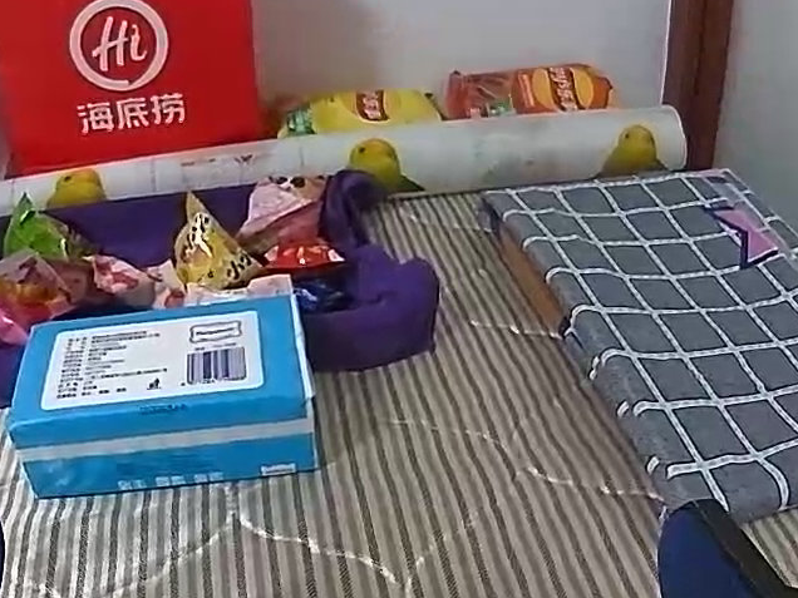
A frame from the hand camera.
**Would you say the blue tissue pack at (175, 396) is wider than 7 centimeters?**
yes

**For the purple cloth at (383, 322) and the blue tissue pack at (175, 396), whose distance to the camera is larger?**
the purple cloth

